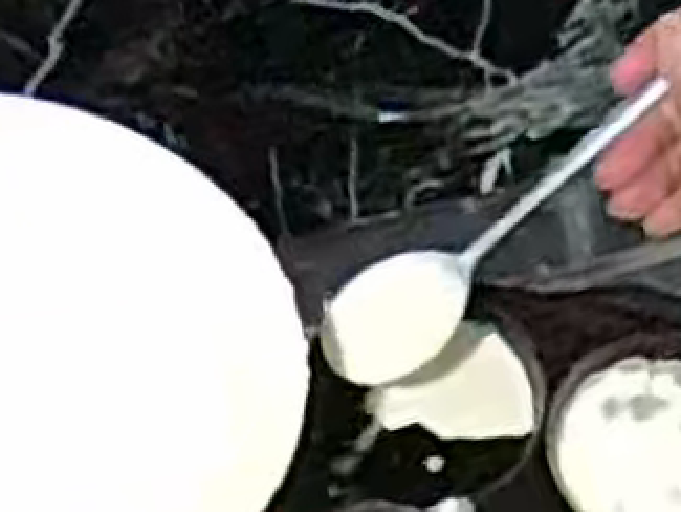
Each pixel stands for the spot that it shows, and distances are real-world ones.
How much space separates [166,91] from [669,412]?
218 millimetres

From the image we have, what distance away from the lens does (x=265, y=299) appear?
1.705 ft

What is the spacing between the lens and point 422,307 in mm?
552

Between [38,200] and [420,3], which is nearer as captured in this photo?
[38,200]

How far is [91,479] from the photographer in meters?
0.503

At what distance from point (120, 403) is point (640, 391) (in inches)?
7.70

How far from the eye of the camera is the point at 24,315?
0.528m

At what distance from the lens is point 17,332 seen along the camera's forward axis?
1.727 ft

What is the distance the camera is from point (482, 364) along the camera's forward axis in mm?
597

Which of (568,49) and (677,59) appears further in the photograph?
(568,49)

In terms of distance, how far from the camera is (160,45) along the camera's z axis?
1.899 ft

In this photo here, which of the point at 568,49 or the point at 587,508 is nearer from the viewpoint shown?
the point at 587,508

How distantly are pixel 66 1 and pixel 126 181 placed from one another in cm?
6.5

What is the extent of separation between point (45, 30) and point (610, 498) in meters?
0.257

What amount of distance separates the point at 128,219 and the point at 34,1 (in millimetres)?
80

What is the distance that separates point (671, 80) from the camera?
505 millimetres

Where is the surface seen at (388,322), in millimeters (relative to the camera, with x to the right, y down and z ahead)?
(17, 23, 553)

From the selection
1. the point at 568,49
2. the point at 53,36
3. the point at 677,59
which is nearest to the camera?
the point at 677,59

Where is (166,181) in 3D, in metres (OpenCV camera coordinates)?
(-0.057, -0.024, 0.540)

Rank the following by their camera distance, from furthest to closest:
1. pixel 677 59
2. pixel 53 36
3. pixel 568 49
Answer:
pixel 568 49, pixel 53 36, pixel 677 59

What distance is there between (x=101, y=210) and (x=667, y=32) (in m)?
0.193

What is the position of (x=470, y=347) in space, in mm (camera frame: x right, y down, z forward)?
(49, 34, 603)

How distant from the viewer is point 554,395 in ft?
1.921
